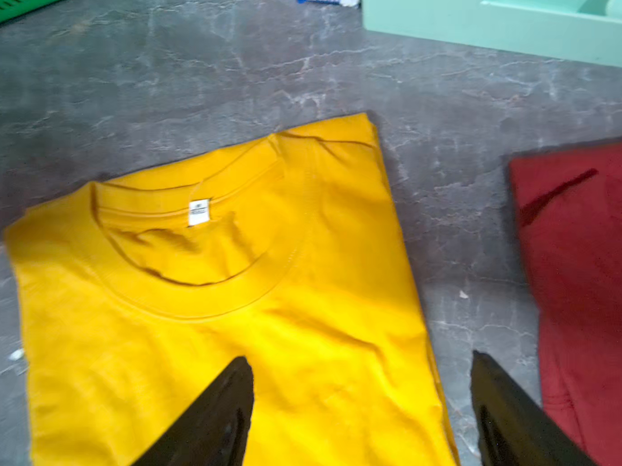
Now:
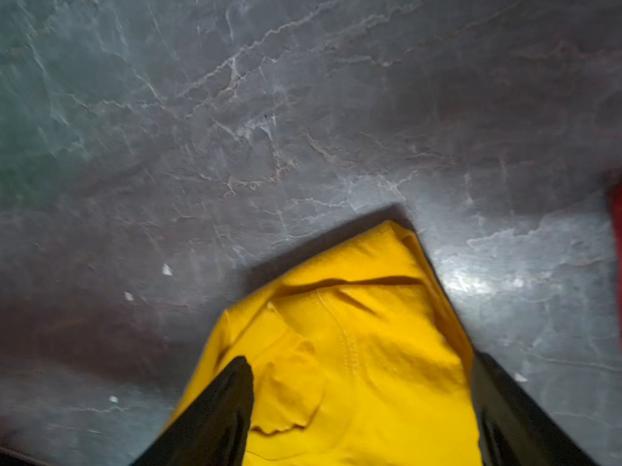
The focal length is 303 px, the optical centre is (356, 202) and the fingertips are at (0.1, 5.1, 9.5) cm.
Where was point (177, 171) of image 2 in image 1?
[235, 115]
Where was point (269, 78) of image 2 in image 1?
[328, 73]
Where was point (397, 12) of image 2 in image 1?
[408, 60]
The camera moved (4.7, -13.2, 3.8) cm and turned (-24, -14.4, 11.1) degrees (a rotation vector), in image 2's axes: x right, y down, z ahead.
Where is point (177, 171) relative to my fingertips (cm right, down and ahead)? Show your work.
Same point in image 1: (235, 115)
Lens distortion: small
Without the rotation = (235, 115) rotated by (24, 14.4, -11.1) degrees = (272, -12)
Shift in y = -12 − 171 = -183 px
Pixels from centre = -12 − 202 = -214 px
Depth = (focal length × move down − pixels from centre × move ahead) ÷ shift = (303 × (-13.2) − (-214) × 3.8) ÷ (-183) = (-3999.6 − (-813.2)) ÷ (-183) = -3186.4 ÷ (-183) = 17.4 cm
Right of the camera = (x − centre x) × depth ÷ focal length = (177 − 356) × 17.4 ÷ 303 = -10.3 cm
Down from the camera = (y − centre y) × depth ÷ focal length = (171 − 202) × 17.4 ÷ 303 = -1.8 cm
From the fingertips = (right, down, depth) − fingertips = (-10.3, -1.8, 17.4) − (0.1, 5.1, 9.5) = (-10.4, -6.9, 7.9) cm
Between the fingers? no
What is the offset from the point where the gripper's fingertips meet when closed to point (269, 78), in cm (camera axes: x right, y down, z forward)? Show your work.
Same point in image 1: (328, 73)
Lens distortion: small
Without the rotation = (328, 73) rotated by (24, 14.4, -11.1) degrees = (361, -119)
Shift in y = -119 − 78 = -197 px
Pixels from centre = -119 − 202 = -321 px
Depth = (focal length × move down − pixels from centre × move ahead) ÷ shift = (303 × (-13.2) − (-321) × 3.8) ÷ (-197) = (-3999.6 − (-1219.8)) ÷ (-197) = -2779.8 ÷ (-197) = 14.1 cm
Right of the camera ≈ -4.0 cm
Down from the camera ≈ -5.4 cm
From the fingertips = (right, down, depth) − fingertips = (-4.0, -5.4, 14.1) − (0.1, 5.1, 9.5) = (-4.1, -10.5, 4.6) cm
Between the fingers? no
